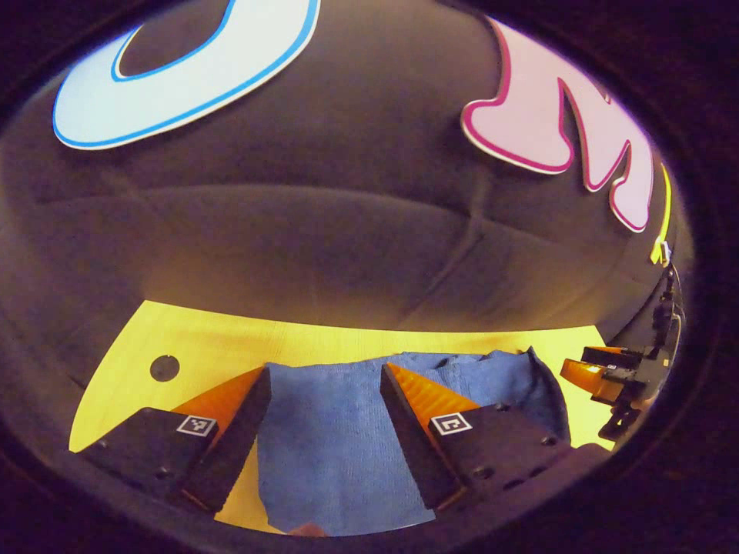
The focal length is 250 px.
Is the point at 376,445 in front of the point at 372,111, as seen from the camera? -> Nope.
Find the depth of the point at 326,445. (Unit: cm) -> 22.2 centimeters.
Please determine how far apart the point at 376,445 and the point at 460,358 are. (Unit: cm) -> 18.9 centimeters.
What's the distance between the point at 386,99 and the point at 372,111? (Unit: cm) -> 1.5 centimeters.
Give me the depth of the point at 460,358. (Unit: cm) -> 34.1 centimeters.
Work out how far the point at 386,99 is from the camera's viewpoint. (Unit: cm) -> 12.1 centimeters.
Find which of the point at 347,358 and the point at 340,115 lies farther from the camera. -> The point at 347,358.
